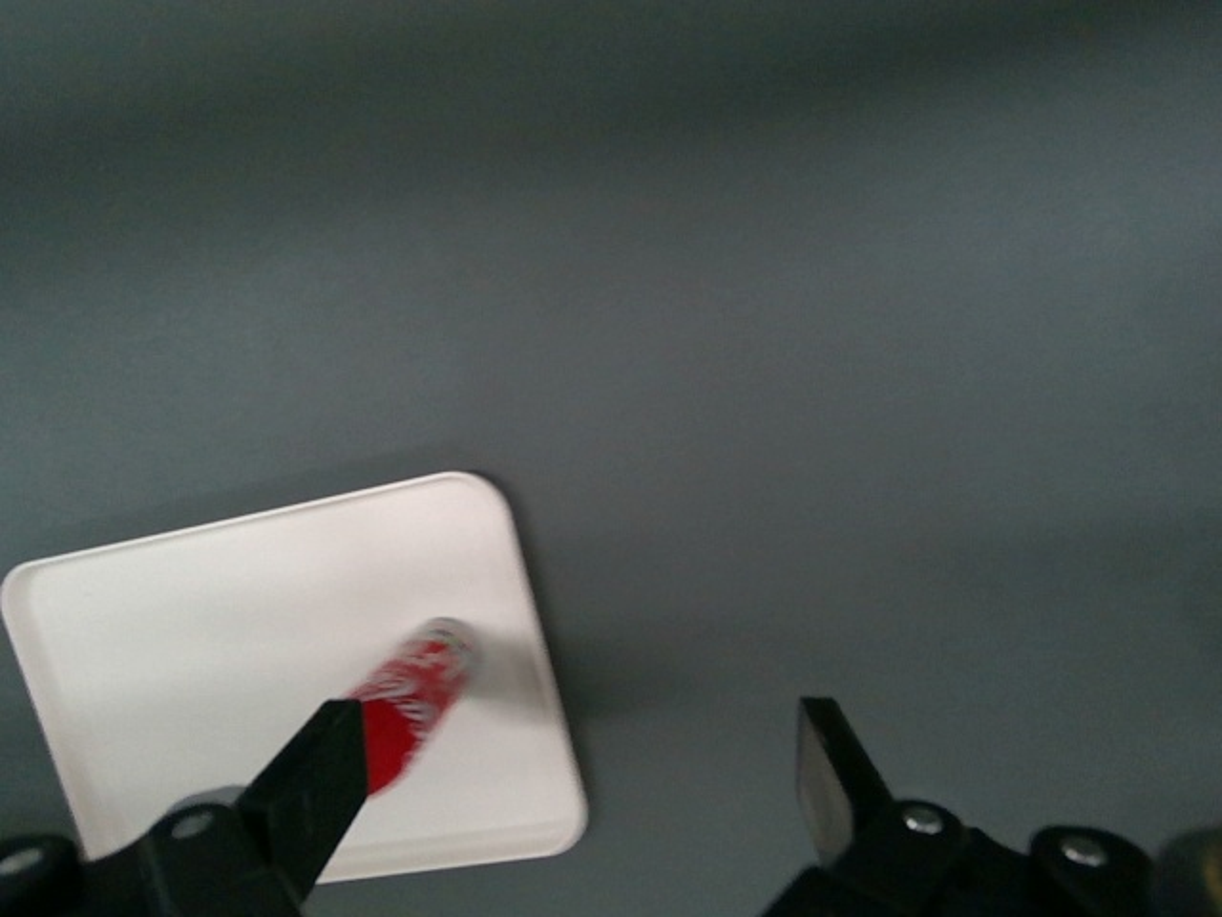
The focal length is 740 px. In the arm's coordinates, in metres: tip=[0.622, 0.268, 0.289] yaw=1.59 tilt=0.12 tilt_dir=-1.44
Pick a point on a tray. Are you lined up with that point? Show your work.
Tray: at (189, 610)
Going straight down, the gripper lands at: (663, 476)
Offset right in the image ~ -0.325 m
Offset up in the image ~ -0.093 m
Image right, in the arm's axes = (cos(yaw), sin(yaw)) = (cos(1.59), sin(1.59)) = (-0.019, 1.000)
Image up, in the arm's axes = (-sin(yaw), cos(yaw)) = (-1.000, -0.019)
Move = offset right * image right + offset up * image up = -0.325 * (-0.019, 1.000) + (-0.093) * (-1.000, -0.019) = (0.099, -0.323) m
Goal = tip + move = (0.622, 0.268) + (0.099, -0.323) = (0.721, -0.055) m
Distance to move = sqrt(0.099**2 + (-0.323)**2) = 0.338 m
Lined up (within 0.02 m)? 0.338 >= 0.02, so no
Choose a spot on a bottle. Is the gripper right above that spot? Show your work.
Bottle: at (411, 700)
Going straight down, the gripper lands at: (663, 476)
Offset right in the image ~ -0.129 m
Offset up in the image ~ -0.104 m
Image right, in the arm's axes = (cos(yaw), sin(yaw)) = (cos(1.59), sin(1.59)) = (-0.019, 1.000)
Image up, in the arm's axes = (-sin(yaw), cos(yaw)) = (-1.000, -0.019)
Move = offset right * image right + offset up * image up = -0.129 * (-0.019, 1.000) + (-0.104) * (-1.000, -0.019) = (0.106, -0.127) m
Goal = tip + move = (0.622, 0.268) + (0.106, -0.127) = (0.728, 0.141) m
Distance to move = sqrt(0.106**2 + (-0.127)**2) = 0.165 m
Lined up (within 0.02 m)? 0.165 >= 0.02, so no
